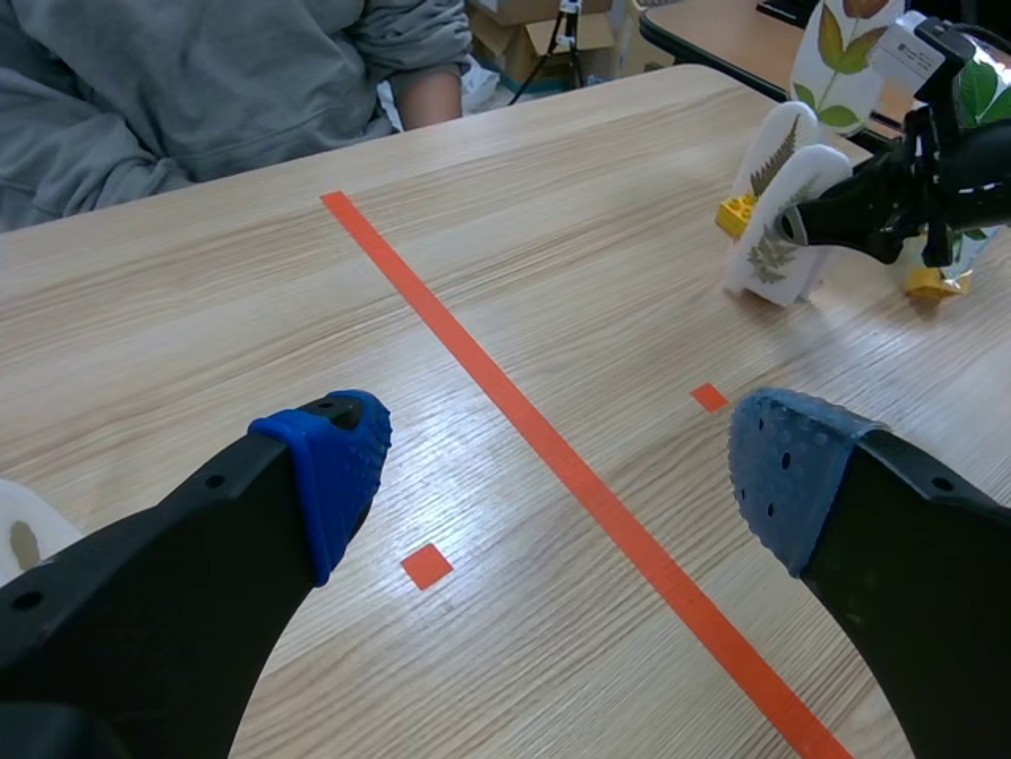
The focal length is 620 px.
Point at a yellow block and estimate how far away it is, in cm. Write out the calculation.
Pixel: (735, 212)
Edges: (725, 231), (742, 197)
Size in the image = sqrt((742 - 725)^2 + (231 - 197)^2) = 38 px
Real size: about 3.3 cm
Distance = focal length * real size / size in the image = 620 * 3.3 / 38 = 53.8 cm
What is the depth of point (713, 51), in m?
0.810
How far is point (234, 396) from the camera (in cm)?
37.9
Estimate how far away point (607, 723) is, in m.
0.281
